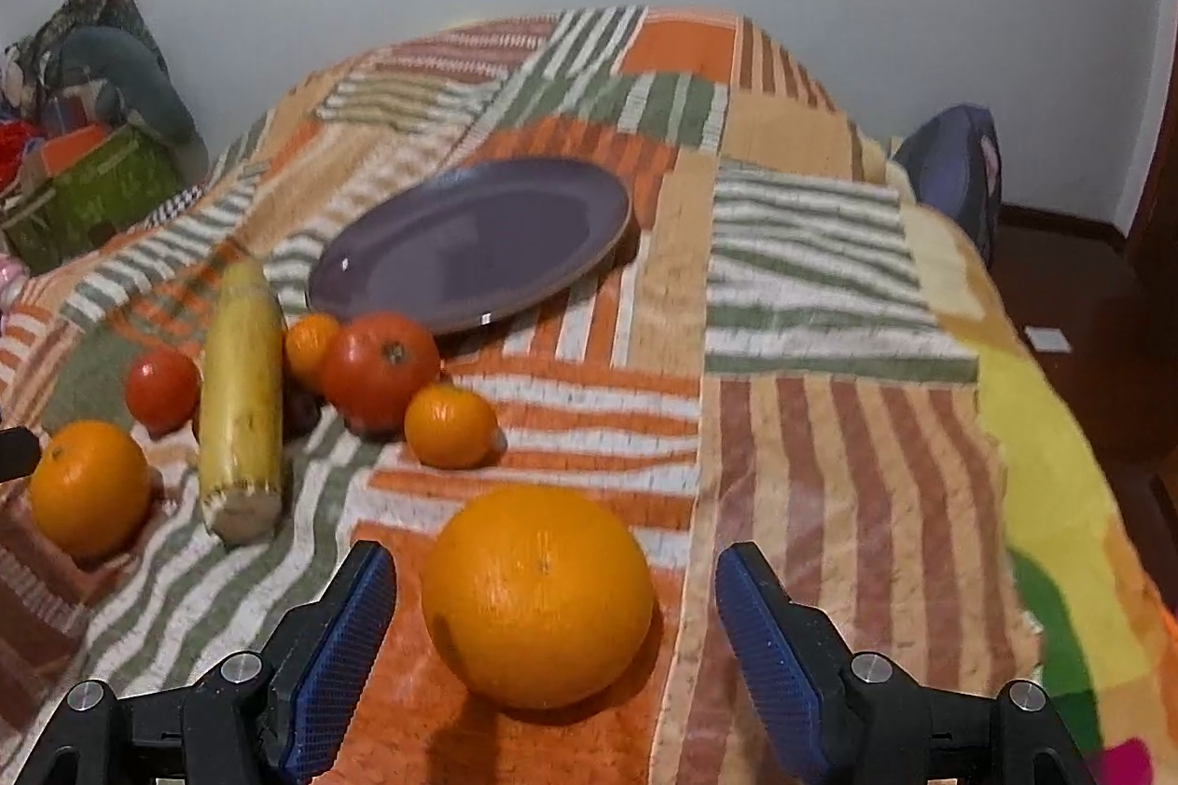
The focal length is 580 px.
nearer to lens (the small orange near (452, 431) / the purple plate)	The small orange
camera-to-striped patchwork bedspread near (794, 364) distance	9 inches
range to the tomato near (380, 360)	8 inches
